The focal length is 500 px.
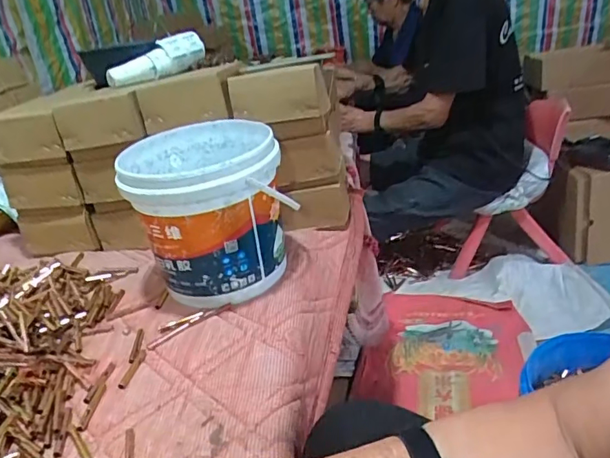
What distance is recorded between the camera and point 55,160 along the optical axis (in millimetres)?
784

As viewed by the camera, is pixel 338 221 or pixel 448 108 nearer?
pixel 338 221

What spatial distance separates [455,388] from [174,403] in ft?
2.561

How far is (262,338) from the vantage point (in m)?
0.587

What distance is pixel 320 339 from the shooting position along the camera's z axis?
0.658 metres

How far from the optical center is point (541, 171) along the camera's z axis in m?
1.407

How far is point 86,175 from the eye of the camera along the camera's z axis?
787mm

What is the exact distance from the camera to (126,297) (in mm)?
697

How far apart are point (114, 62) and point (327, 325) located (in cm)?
55.7

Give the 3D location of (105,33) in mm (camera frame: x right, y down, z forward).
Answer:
(-706, -692, 1764)

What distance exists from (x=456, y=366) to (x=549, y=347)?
35.5 cm

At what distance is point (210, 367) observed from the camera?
1.828 feet

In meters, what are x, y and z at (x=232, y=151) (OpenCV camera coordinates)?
(-0.110, -0.116, 0.751)

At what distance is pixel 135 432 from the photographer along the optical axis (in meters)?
0.486

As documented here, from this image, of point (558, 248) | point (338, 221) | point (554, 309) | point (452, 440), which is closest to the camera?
point (452, 440)

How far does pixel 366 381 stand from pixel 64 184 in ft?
2.475

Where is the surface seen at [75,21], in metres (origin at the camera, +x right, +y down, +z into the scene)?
(-0.729, -0.659, 1.582)

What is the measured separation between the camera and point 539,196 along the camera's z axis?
142.0 cm

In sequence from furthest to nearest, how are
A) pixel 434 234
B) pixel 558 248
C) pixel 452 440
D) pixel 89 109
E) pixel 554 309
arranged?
pixel 434 234 > pixel 558 248 > pixel 554 309 > pixel 89 109 > pixel 452 440

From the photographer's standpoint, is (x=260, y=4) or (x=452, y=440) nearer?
(x=452, y=440)

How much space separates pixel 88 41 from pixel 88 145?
109.6cm

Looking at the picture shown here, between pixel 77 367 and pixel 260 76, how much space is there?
46.1 centimetres
